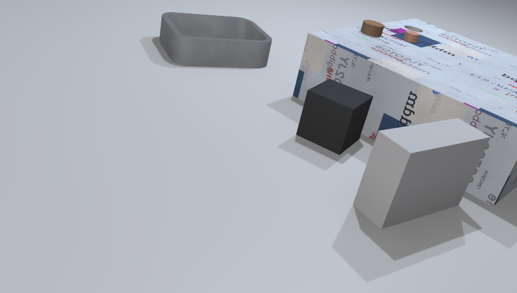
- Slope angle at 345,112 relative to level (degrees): 90
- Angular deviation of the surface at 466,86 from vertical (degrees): 90
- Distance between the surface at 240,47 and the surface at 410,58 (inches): 7
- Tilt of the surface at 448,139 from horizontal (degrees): 0
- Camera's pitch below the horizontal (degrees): 29
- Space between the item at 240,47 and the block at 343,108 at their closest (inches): 5
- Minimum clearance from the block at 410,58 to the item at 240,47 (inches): 3
